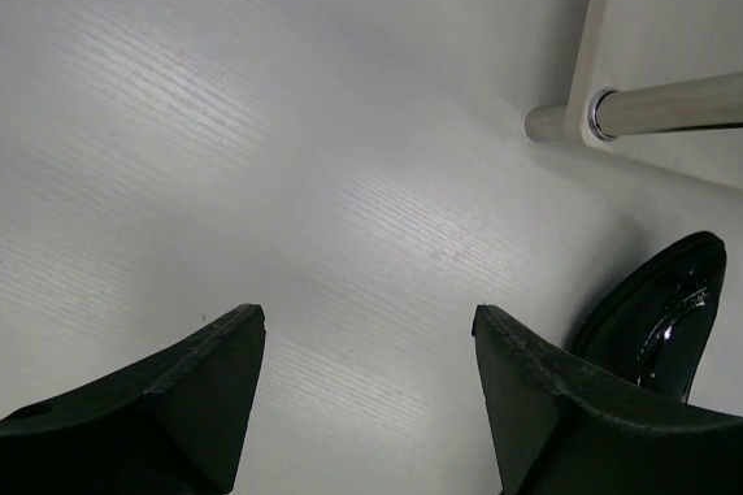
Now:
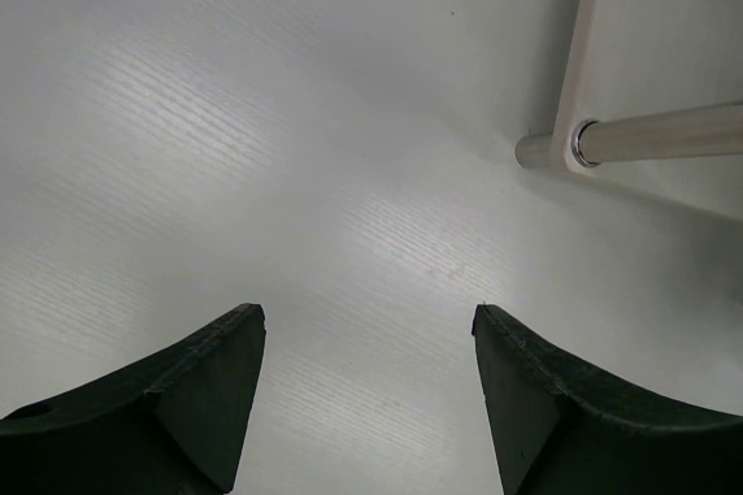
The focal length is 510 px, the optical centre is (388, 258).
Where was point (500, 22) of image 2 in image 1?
out of view
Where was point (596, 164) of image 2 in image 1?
[614, 137]
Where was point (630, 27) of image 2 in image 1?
out of view
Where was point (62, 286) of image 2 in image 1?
[37, 275]
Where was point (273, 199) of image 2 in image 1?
[265, 177]
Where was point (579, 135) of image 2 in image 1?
[597, 106]
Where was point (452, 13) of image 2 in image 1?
out of view
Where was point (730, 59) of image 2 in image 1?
out of view
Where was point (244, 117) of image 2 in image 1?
[231, 88]
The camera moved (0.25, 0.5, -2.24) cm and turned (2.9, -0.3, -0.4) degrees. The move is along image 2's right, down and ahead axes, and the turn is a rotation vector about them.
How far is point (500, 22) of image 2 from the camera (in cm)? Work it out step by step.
Match in image 1: out of view, so can't triangulate
Estimated depth ≈ 36.2 cm
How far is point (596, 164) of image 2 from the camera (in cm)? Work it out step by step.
Match in image 1: (614, 137)
Lens distortion: small
Corrected for the turn = (614, 137) rotated by (-2.9, 0.3, 0.4) degrees = (616, 165)
Disparity in x = 616 − 596 = 20 px
Pixels from centre = 616 − 388 = 228 px
Depth = (focal length × move right − pixels from centre × move ahead) / disparity = (510 × 0.25 − 228 × (-2.24)) / 20 = (127.5 − (-510.72)) / 20 = 638.22 / 20 = 31.9 cm
